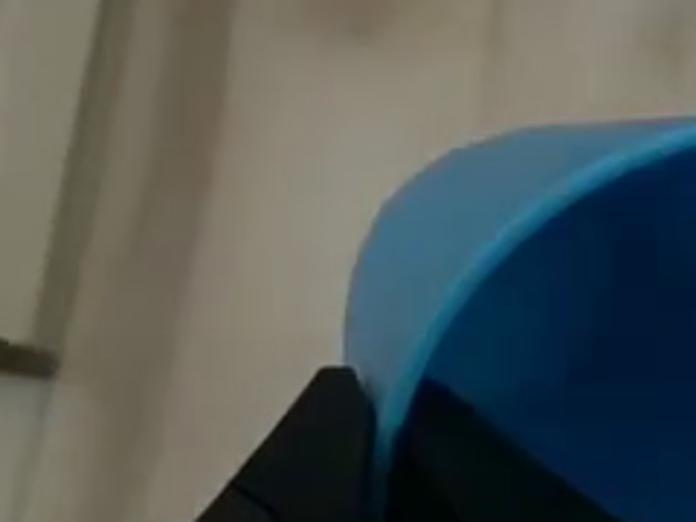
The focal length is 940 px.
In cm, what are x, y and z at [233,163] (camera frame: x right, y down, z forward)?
(-5.0, -4.2, 40.6)

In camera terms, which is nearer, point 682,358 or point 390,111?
point 682,358

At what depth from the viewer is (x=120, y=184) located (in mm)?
399

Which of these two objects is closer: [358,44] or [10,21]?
[10,21]

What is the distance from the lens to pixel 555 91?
1.405 feet

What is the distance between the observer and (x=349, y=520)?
71 millimetres

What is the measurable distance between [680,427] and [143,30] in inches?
12.60

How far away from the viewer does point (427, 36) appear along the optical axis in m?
0.43

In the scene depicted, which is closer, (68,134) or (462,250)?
(462,250)

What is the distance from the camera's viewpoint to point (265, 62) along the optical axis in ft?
1.36

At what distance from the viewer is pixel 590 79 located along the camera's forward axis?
431 mm

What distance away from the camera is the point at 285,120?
41.2 centimetres

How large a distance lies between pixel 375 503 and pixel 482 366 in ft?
0.27

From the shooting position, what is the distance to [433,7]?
16.91 inches

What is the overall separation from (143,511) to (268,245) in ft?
0.40

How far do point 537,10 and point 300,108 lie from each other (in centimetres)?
11.9

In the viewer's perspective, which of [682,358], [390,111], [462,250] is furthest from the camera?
[390,111]

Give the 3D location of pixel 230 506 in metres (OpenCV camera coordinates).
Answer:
(-0.009, 0.019, 0.071)

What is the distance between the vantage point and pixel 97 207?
0.40m

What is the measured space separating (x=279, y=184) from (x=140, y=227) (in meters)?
0.06

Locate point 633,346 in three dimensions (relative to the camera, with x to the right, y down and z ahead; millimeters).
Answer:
(50, 15, 167)

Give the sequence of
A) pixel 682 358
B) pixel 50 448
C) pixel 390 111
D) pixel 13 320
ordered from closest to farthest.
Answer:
pixel 682 358 → pixel 13 320 → pixel 50 448 → pixel 390 111

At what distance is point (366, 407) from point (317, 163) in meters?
0.32
